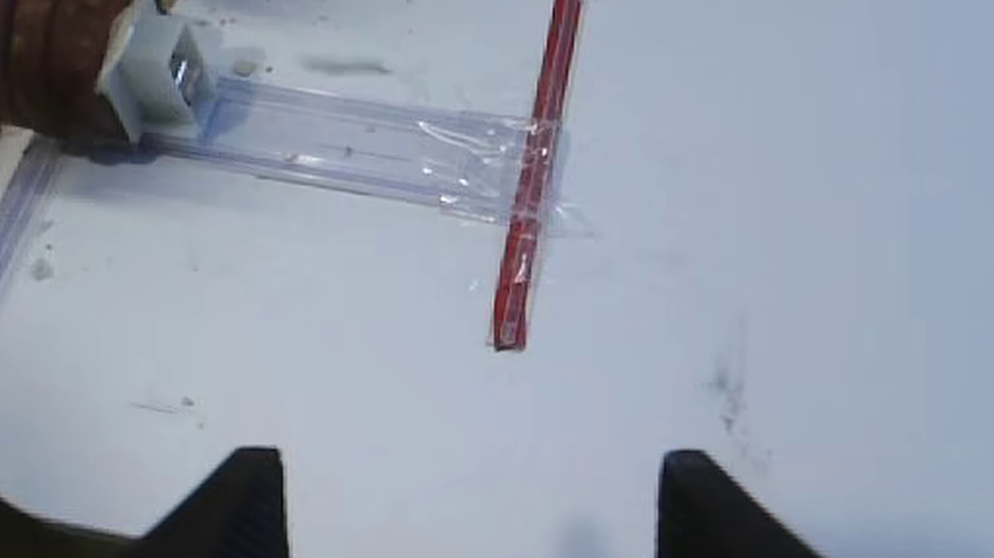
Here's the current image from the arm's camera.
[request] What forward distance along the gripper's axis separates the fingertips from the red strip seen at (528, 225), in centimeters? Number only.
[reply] 20.3
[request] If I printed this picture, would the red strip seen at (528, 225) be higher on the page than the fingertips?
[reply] Yep.
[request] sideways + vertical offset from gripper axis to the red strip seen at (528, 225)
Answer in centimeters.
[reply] right by 2.0 and down by 3.3
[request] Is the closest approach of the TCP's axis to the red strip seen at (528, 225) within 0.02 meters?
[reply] Nope.
